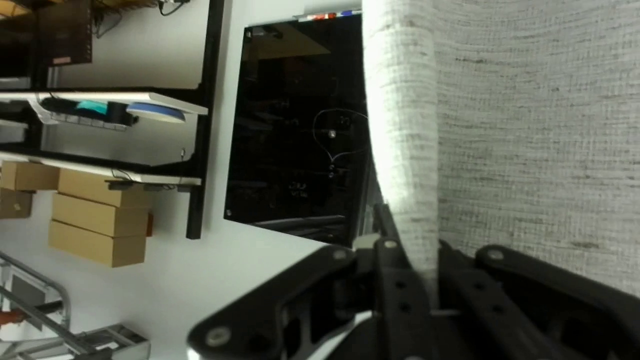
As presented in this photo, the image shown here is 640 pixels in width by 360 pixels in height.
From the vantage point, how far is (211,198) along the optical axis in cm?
190.0

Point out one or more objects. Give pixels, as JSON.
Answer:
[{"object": "curtain", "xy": [540, 140]}]

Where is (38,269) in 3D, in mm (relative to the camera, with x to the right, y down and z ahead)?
(-2167, 680, 2821)

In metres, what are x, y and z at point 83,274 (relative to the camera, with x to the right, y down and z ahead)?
(-1.611, 0.638, 2.493)

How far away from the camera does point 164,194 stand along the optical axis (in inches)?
82.64

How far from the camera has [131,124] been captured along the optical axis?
7.580ft

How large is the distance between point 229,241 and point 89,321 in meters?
1.385

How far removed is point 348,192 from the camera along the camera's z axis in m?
1.455

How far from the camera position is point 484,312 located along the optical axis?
0.087 m

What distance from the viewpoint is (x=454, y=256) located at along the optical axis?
0.392 ft

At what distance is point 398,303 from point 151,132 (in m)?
2.450

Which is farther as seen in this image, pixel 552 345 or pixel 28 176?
pixel 28 176

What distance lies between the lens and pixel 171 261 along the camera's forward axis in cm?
203.3

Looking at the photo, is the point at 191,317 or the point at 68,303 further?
the point at 68,303

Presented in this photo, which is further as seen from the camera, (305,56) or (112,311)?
(112,311)

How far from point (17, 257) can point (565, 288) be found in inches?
153.62

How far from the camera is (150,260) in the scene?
212.3 cm

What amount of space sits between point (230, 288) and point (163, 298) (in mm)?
525
